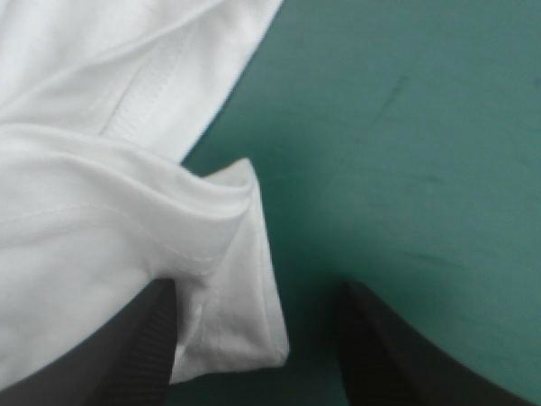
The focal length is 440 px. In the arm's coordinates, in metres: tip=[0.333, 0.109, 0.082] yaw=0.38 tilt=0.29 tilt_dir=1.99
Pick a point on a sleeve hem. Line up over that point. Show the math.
Sleeve hem: pixel (235, 260)
Spot straight below the gripper: (256, 312)
Gap right in the picture ≈ -0.006 m
Gap up in the picture ≈ 0.014 m
Picture right, in the arm's axes = (cos(yaw), sin(yaw)) = (cos(0.38), sin(0.38)) = (0.929, 0.371)
Picture up, in the arm's axes = (-sin(yaw), cos(yaw)) = (-0.371, 0.929)
Move = gap right × picture right + gap up × picture up = -0.006 × (0.929, 0.371) + 0.014 × (-0.371, 0.929) = (-0.011, 0.011) m
Goal = tip + move = (0.333, 0.109) + (-0.011, 0.011) = (0.322, 0.120) m
Length of the move = √((-0.011)² + 0.011²) = 0.016 m
Already lined up (within 0.02 m)? 0.016 < 0.02, so yes
